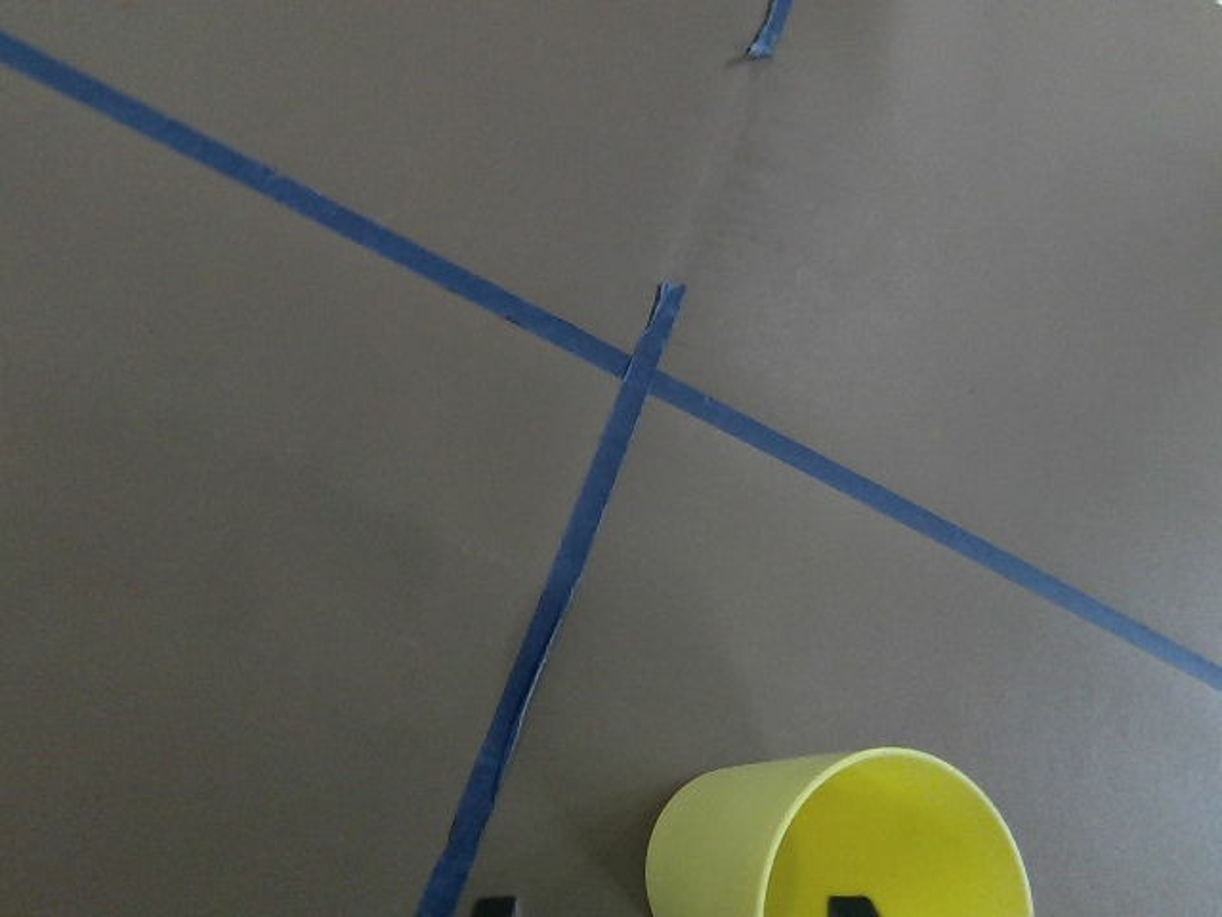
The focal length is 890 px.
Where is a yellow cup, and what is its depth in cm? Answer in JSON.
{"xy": [774, 839], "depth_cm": 18.8}
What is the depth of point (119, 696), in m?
0.224
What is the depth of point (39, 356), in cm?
23.6
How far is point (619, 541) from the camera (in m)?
0.284
